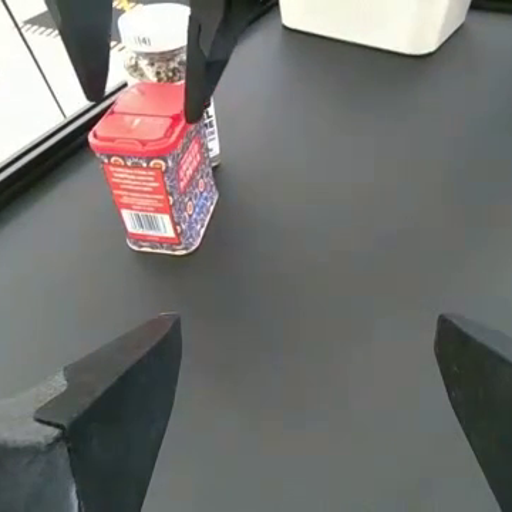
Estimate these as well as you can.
Could you figure out which of the red-lidded jar at (148, 147) and the round white lid at (151, 23) is farther away?
1: the red-lidded jar
2: the round white lid

2: the round white lid

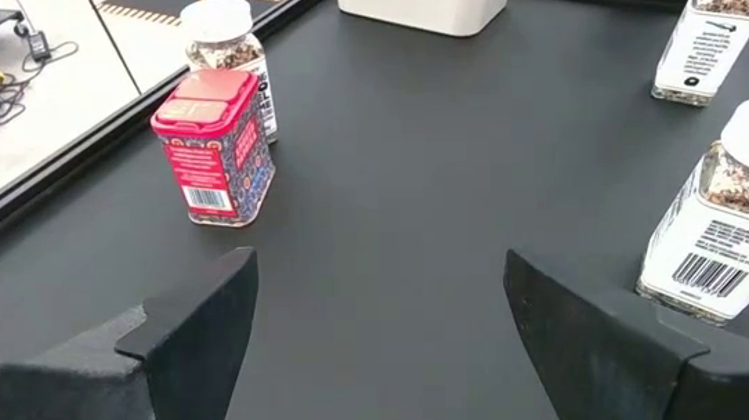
Could you figure out which of the pink-lidded box at (206, 123) and the white lid at (216, 18) is farther away?
1: the white lid
2: the pink-lidded box

1: the white lid

